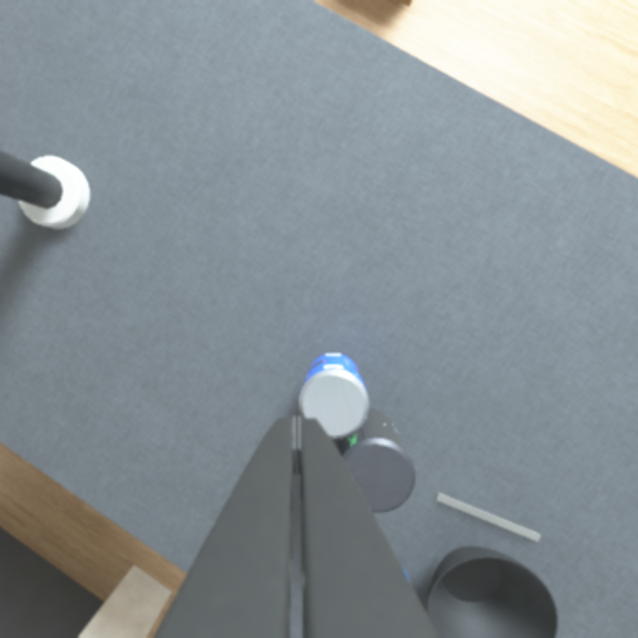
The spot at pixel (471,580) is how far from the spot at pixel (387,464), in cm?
24.4
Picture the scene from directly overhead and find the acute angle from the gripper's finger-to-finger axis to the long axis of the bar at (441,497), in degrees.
20
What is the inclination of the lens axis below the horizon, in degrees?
87
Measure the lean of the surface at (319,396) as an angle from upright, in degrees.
90
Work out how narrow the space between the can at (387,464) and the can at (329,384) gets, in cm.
1.4
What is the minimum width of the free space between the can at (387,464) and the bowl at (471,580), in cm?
10.6
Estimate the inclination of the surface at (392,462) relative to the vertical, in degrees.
90
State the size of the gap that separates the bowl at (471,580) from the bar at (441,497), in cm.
3.0
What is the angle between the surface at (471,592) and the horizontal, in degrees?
0
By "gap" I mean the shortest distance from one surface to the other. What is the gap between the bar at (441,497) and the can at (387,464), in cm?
7.5
